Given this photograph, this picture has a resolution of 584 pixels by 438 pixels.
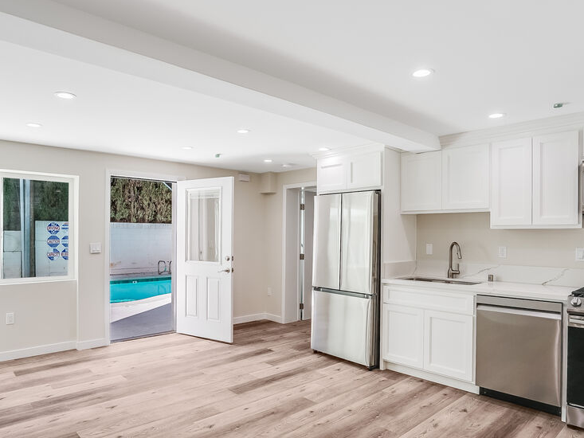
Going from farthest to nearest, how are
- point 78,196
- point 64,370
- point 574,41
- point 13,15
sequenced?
point 78,196 → point 64,370 → point 574,41 → point 13,15

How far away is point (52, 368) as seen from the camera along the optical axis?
13.1 ft

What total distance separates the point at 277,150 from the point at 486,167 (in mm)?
2171

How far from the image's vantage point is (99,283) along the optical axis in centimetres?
482

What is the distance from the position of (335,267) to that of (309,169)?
1994mm

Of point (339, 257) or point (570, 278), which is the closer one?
point (570, 278)

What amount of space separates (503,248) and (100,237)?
443 centimetres

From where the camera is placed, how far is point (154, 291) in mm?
9869

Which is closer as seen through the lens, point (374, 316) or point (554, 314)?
point (554, 314)

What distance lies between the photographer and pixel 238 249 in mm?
6178

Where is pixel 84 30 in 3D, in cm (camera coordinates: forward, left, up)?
(184, 94, 85)

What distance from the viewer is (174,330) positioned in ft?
18.4

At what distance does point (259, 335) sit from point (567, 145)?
13.1ft

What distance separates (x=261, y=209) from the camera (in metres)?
6.51

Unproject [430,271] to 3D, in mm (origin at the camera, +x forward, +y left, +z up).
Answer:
(4464, -1493, -571)

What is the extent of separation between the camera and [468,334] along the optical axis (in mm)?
3533

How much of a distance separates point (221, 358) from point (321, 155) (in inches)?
101

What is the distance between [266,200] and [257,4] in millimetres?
4788

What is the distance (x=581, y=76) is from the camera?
2660 mm

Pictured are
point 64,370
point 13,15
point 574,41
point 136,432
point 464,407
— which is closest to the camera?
point 13,15

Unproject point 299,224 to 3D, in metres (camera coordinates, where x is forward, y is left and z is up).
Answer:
(6.39, -0.11, -0.09)

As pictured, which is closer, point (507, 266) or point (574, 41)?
point (574, 41)

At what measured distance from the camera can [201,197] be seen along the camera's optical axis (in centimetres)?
544
